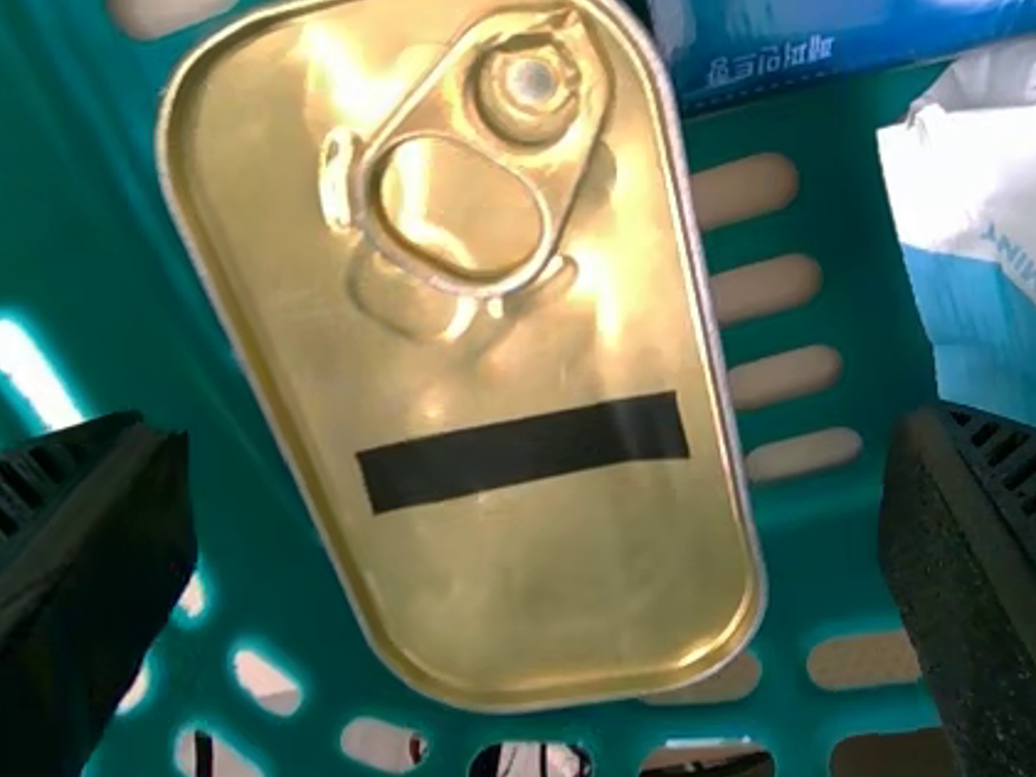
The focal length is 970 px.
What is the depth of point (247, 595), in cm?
17.0
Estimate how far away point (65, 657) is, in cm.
8.7
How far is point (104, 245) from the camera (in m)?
0.152
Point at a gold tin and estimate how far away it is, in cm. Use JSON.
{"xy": [423, 166], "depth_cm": 10.4}
